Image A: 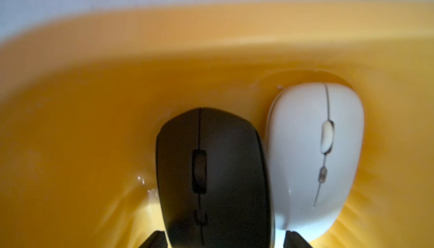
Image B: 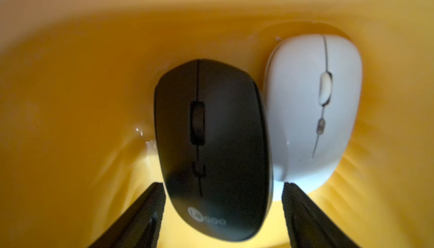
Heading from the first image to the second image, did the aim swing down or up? down
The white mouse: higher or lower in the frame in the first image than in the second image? lower
